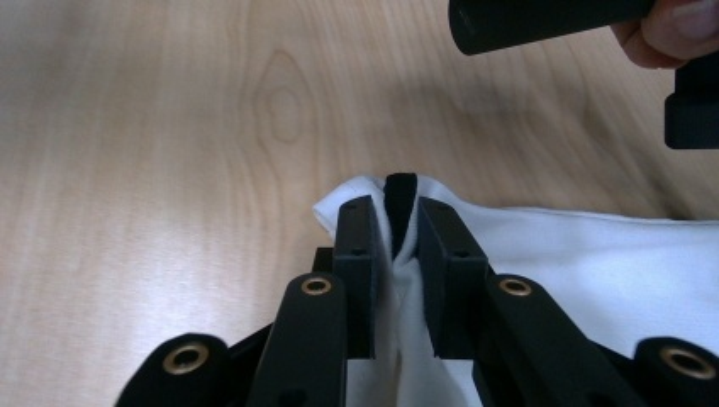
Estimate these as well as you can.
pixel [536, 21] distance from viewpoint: 10.3 cm
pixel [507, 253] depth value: 9.6 cm
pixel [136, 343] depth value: 9.6 cm
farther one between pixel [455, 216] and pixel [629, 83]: pixel [629, 83]
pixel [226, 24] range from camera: 15.1 cm
